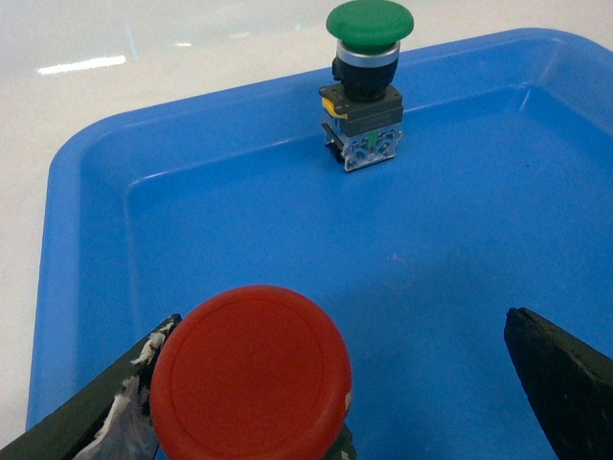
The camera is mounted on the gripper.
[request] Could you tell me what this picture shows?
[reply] It shows a close view of a blue tray on a pale surface, with a green-topped push-button part against its far side and a red-topped part near the left gripper finger.
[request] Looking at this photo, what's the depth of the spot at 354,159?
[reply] 206 millimetres
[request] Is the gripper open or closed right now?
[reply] The gripper looks open, with its two dark fingers spread apart at the bottom of the view.
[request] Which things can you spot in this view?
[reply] I can see a blue tray, a part with a round green top, a part with a round red top, and the dark gripper fingers on a pale surface.
